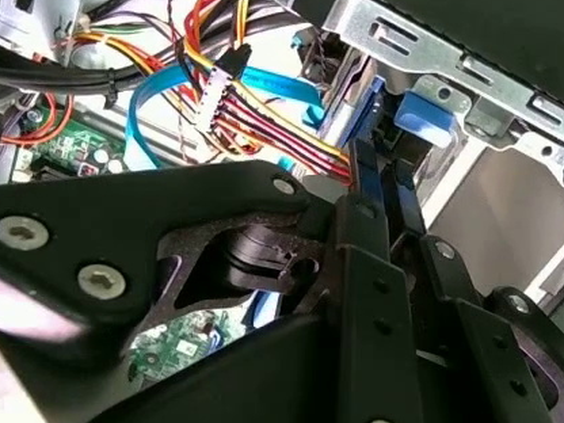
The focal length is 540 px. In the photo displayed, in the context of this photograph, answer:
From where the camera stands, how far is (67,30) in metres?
0.26

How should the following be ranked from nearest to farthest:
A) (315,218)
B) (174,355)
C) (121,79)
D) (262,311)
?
(315,218) < (262,311) < (121,79) < (174,355)

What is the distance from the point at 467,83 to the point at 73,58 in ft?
0.83

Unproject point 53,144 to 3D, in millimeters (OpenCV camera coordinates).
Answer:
(-134, -40, 332)

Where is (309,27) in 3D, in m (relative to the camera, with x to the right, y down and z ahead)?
(0.014, -0.091, 0.268)

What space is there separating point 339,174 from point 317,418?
9.8 cm

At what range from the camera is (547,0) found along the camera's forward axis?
0.12 m

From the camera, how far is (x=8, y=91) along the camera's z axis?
0.941 feet

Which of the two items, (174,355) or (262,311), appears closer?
(262,311)

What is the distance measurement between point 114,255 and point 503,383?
6.1 cm

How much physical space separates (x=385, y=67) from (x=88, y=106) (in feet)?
0.73

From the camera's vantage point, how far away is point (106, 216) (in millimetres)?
83

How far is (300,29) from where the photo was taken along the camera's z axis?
0.913 feet

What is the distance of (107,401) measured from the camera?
7.2 cm

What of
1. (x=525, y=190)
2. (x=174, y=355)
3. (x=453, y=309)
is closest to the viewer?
(x=453, y=309)

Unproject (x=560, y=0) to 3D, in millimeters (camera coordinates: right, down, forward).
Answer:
(65, -50, 120)

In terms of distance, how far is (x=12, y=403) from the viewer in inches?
2.79

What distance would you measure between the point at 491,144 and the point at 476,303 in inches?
2.58

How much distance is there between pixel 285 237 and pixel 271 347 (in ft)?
0.11

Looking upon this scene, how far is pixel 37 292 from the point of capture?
0.07 meters

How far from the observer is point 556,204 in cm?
19.8

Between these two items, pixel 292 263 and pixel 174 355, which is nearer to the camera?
pixel 292 263
